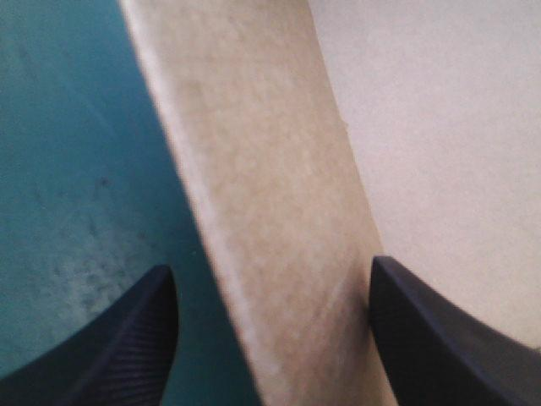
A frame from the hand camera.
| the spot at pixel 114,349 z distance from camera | 3.0 inches |
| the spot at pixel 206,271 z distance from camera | 7.4 inches |
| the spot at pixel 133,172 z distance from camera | 7.2 inches |
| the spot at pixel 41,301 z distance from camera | 7.5 inches |
